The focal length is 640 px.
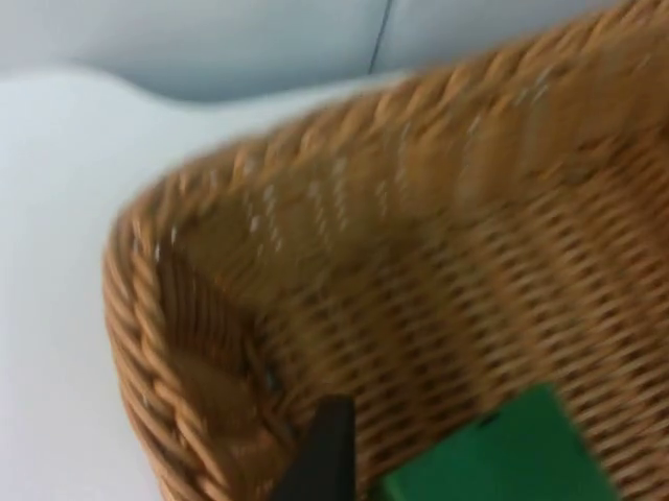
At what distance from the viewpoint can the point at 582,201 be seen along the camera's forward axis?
0.24 m

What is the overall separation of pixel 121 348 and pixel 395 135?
0.307 feet

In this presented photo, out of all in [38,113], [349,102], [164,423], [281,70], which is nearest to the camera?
[164,423]

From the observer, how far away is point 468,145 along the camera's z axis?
0.662ft

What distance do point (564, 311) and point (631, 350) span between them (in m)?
0.03

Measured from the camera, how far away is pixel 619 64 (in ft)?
0.68

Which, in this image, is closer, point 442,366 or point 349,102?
point 349,102

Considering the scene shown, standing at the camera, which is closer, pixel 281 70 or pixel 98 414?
pixel 98 414

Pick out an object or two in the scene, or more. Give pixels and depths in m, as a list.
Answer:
- green cube (512,454): 0.160 m

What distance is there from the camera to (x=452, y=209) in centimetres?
22.4

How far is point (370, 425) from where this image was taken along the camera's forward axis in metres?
0.21

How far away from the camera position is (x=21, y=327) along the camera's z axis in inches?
8.45

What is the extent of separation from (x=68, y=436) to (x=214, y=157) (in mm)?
105

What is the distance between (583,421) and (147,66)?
20.8 centimetres

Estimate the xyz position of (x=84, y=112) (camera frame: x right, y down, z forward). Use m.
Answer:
(-0.095, -0.056, 0.241)

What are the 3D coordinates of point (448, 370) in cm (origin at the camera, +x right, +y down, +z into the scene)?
(3.7, 3.6, 21.5)

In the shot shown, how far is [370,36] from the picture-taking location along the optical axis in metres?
0.28

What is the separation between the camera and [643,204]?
244 millimetres
